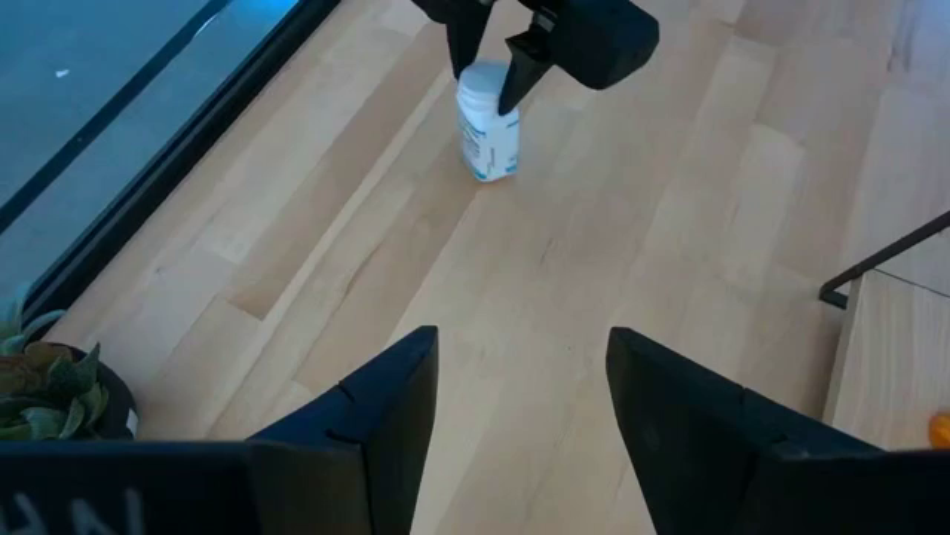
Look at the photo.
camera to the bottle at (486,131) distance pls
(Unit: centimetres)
36.3 cm.
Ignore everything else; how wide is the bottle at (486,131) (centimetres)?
4.6 cm or so.
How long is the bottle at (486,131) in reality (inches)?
Around 3.8 in long.
